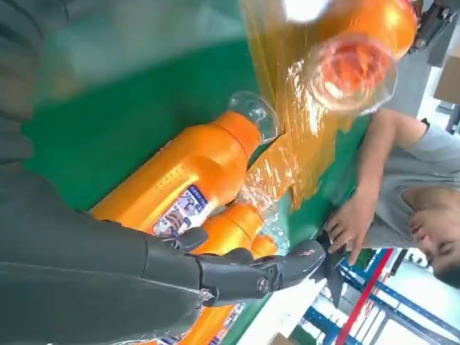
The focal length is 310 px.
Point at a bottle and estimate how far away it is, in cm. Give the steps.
Pixel: (187, 181)
Edges: (168, 144), (217, 205)
Apparent size = √((217 - 168)² + (205 - 144)²) = 78 px
Real size ≈ 6.6 cm
Distance from the camera = focal length · real size / apparent size = 310 · 6.6 / 78 = 26.2 cm
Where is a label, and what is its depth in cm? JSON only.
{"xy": [186, 215], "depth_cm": 24.5}
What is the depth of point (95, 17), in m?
0.202
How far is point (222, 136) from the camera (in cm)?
26.2
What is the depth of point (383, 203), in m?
0.933
